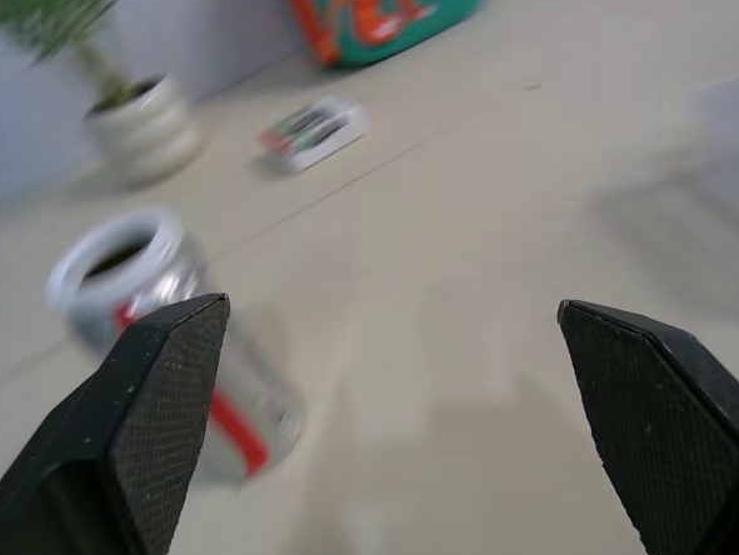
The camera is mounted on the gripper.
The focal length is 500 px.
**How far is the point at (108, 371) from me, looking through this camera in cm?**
6.7 centimeters

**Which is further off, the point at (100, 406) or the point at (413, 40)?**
the point at (413, 40)

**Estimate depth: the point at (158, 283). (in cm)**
16.0 centimeters

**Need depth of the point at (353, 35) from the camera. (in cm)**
53.9 centimeters

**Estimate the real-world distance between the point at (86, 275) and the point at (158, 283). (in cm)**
3.1 centimeters

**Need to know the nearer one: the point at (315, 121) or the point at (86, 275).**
the point at (86, 275)

